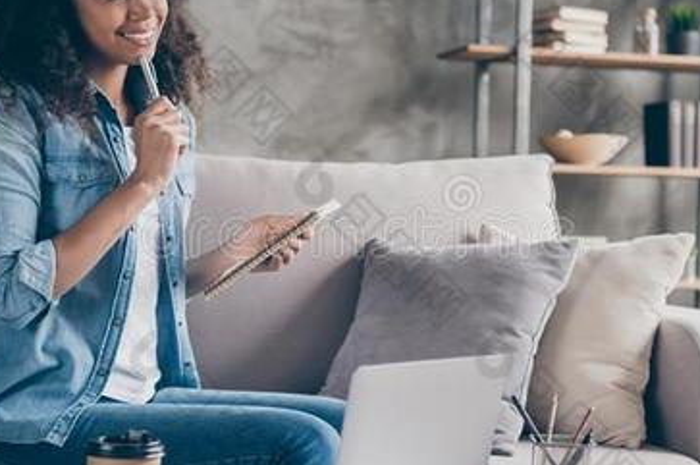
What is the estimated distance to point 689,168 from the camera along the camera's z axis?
4231mm

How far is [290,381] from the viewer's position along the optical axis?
2.46 m

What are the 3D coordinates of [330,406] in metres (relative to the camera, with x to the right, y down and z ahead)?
(-0.03, 0.27, 2.01)

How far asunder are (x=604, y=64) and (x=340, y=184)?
6.49 ft

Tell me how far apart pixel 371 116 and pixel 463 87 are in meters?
0.35

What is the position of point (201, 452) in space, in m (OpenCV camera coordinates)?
(-0.20, 0.29, 1.70)

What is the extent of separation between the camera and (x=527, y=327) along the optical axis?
2282 millimetres

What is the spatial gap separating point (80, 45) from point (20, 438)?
613 millimetres

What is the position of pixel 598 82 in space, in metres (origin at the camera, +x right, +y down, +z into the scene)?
(0.88, -0.53, 4.55)

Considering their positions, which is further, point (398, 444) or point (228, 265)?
point (228, 265)

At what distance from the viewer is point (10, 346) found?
1.83 metres

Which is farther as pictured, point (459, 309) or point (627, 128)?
point (627, 128)

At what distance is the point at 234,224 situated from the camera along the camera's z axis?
2.52m

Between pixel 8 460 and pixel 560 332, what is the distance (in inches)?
41.3

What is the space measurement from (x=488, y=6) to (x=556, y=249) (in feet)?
6.79

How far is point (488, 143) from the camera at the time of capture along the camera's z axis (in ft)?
14.7

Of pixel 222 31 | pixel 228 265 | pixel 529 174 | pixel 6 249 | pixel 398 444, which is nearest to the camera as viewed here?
pixel 398 444

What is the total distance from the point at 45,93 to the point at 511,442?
0.98 m

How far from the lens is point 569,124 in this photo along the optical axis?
453cm

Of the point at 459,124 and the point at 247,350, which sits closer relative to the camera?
the point at 247,350

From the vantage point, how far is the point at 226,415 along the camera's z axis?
5.68ft

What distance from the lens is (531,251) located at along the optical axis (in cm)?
238

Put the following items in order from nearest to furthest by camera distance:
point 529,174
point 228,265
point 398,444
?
point 398,444, point 228,265, point 529,174
